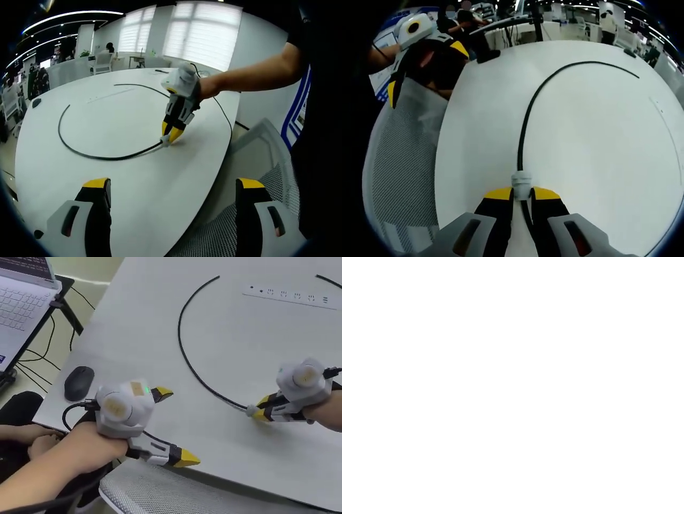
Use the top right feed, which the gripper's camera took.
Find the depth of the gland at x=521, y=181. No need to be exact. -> 0.11 m
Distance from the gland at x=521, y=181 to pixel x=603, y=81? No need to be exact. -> 0.29 m
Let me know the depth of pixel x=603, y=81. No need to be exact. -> 0.20 m
